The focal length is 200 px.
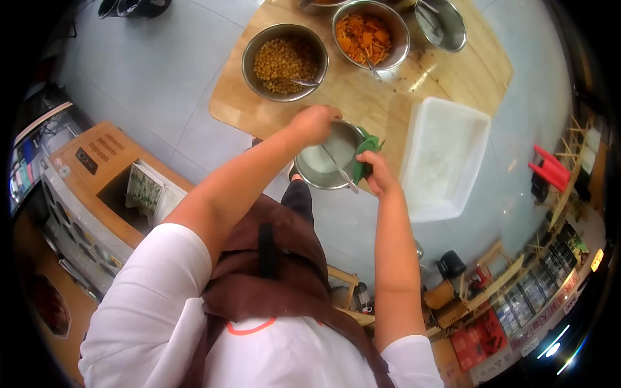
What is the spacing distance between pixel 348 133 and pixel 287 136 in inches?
8.21

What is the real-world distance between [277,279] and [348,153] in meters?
0.337

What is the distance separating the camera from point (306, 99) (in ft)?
1.411

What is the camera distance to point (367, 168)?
402 mm

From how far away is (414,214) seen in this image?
571mm

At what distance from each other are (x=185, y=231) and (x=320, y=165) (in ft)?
1.236

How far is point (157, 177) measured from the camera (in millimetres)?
837

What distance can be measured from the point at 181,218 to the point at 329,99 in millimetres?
396

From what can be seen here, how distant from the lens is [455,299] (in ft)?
5.379

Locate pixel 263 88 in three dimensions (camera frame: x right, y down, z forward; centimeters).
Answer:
(-11.4, -23.7, 38.7)

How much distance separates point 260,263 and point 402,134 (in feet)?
1.550

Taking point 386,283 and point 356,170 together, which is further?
point 356,170

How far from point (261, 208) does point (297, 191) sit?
0.325m

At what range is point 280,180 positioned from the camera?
3.046 ft

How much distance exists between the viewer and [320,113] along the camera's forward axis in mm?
340

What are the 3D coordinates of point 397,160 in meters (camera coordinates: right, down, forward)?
(0.240, -0.099, 0.538)

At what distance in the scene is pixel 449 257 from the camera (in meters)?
1.929

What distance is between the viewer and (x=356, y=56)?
36.6 centimetres

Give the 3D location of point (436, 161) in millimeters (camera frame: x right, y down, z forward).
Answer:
(351, -97, 495)
